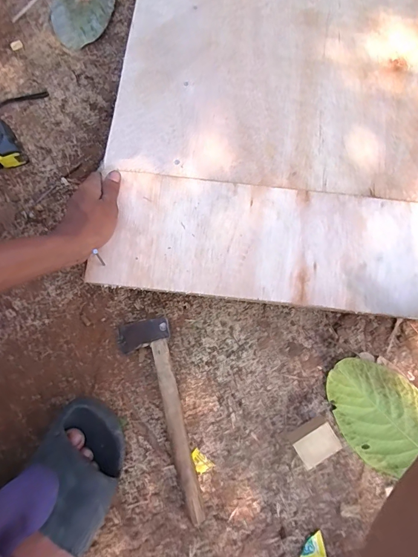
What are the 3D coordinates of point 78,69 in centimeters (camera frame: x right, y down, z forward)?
(-21.9, -35.3, 56.4)

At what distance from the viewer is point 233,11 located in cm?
51.7

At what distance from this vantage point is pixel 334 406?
49.2 cm

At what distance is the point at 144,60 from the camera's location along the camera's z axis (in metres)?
0.503

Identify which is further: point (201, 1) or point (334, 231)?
point (201, 1)

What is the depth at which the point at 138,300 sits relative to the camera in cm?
51.3

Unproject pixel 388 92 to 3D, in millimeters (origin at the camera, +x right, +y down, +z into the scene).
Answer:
(269, -280, 495)

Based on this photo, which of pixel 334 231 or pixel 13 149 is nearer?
pixel 334 231

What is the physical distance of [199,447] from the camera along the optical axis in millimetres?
485

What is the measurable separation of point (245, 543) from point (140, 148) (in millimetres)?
545

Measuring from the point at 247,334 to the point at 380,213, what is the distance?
0.253 metres

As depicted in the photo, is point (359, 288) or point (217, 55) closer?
point (359, 288)

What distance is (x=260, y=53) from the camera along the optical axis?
0.510 metres

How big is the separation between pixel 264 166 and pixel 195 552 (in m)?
0.517

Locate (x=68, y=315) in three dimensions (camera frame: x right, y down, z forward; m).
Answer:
(-0.204, 0.052, 0.509)

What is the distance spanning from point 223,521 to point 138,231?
395 mm

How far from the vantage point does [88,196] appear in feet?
1.420

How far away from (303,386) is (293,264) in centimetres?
17.9

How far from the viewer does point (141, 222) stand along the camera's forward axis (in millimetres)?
463

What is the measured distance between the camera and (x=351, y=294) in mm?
451

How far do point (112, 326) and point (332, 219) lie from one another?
1.141 feet
